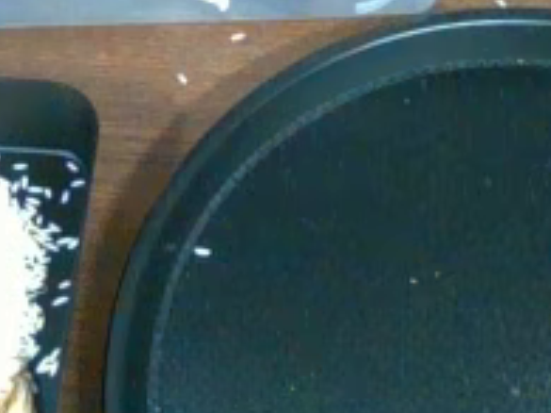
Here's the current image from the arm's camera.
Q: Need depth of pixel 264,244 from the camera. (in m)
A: Pixel 264,244 sits about 0.397 m away.
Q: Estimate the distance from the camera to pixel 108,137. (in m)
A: It's about 0.424 m away.
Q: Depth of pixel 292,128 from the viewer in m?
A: 0.423 m from the camera.
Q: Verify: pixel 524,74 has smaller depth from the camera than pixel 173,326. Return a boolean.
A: False
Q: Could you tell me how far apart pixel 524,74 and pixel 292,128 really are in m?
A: They're about 0.113 m apart.
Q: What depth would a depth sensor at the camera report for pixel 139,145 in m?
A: Estimated at 0.422 m.
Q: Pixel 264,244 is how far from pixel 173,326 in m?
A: Approximately 0.054 m.
